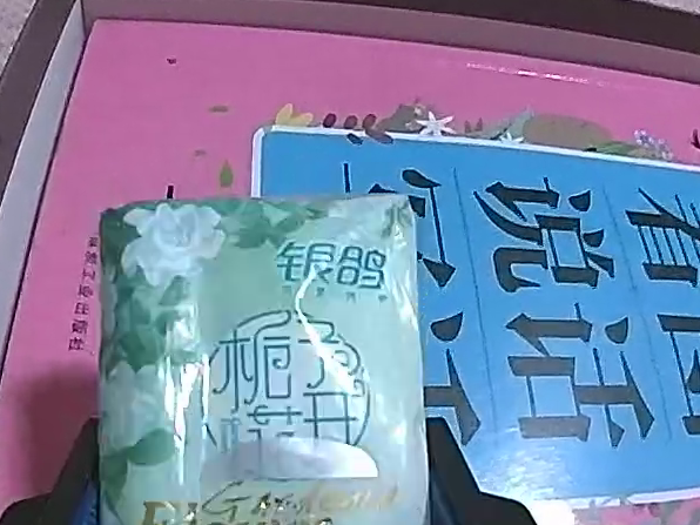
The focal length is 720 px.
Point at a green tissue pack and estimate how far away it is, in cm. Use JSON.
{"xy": [261, 328], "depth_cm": 10.4}
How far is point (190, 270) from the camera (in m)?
0.11
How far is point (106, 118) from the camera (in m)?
0.21
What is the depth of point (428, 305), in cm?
18.0
